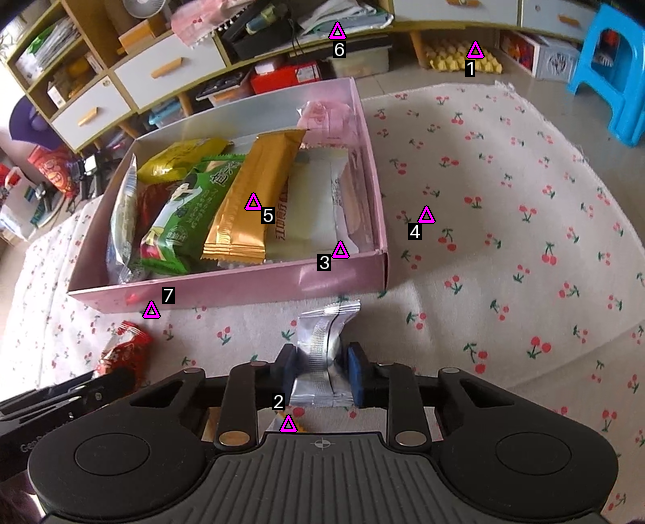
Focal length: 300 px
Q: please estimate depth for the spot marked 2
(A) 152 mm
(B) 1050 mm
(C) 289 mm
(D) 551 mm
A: A
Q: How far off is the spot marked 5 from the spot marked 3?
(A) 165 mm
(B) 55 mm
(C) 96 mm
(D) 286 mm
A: B
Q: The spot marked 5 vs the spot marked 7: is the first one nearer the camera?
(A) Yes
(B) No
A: A
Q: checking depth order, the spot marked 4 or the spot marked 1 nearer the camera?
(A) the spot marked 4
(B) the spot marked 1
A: A
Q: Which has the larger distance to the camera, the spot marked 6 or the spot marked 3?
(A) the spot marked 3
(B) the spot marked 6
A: B
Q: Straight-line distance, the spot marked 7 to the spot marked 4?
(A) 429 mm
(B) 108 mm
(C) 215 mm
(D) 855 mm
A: C
